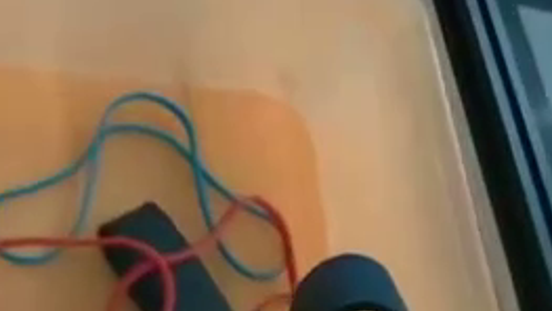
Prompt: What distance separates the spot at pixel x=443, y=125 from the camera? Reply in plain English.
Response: About 27.4cm.

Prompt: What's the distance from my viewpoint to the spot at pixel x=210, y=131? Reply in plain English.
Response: 25.9cm.

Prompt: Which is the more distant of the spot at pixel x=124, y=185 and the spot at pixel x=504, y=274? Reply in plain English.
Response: The spot at pixel x=504, y=274, it's more distant.

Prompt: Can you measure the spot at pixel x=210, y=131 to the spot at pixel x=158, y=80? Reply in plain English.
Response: Around 2.7cm, point to point.

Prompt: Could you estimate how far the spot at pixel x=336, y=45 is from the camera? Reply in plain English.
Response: I'd say 26.0cm.

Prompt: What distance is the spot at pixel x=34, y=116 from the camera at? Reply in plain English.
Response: Roughly 23.1cm from the viewpoint.

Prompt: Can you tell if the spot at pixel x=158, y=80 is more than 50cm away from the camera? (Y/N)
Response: N

